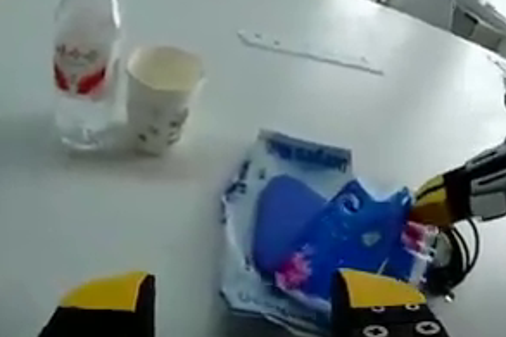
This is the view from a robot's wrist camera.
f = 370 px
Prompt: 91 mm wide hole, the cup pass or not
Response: Yes

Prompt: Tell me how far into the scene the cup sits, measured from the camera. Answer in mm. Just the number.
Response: 312

